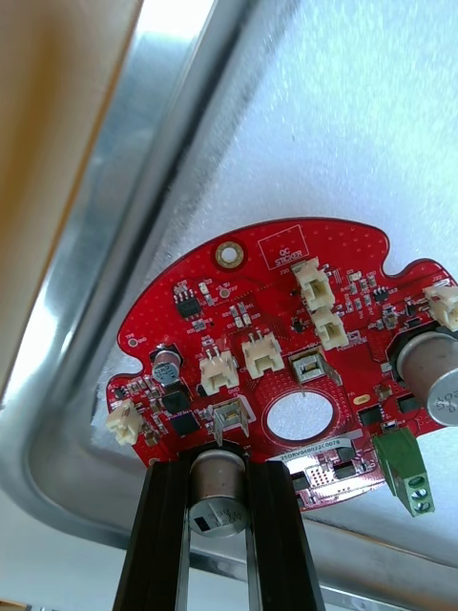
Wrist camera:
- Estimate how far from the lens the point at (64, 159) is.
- about 0.103 meters
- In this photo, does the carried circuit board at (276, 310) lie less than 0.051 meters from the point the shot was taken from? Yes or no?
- no
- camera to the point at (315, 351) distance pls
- about 0.104 meters
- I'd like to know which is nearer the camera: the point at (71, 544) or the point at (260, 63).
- the point at (260, 63)
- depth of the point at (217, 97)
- about 0.096 meters
